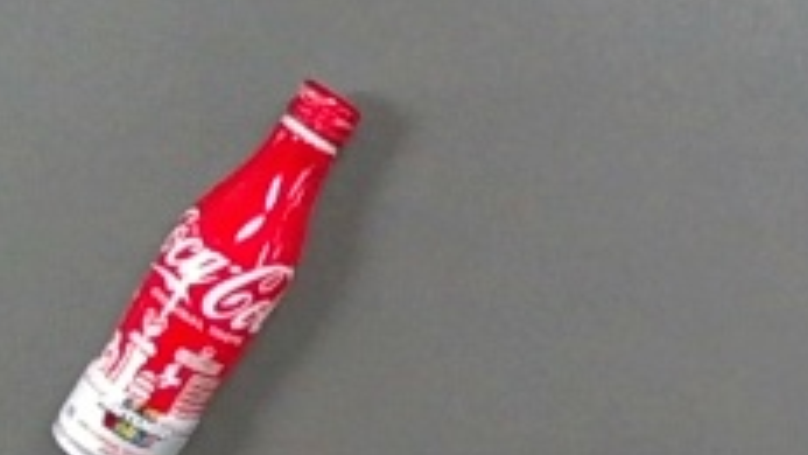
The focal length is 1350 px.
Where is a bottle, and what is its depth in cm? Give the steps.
Position in the image: (229, 257)
Edges: (161, 247), (266, 316)
Size in pixels = sqrt((266 - 161)**2 + (316 - 247)**2) = 126 px
Actual size ~ 5.2 cm
Distance from the camera = focal length * actual size / size in pixels = 1350 * 5.2 / 126 = 55.7 cm
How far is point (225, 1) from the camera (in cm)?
58.6
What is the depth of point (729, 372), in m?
0.606
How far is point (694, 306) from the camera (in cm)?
60.3
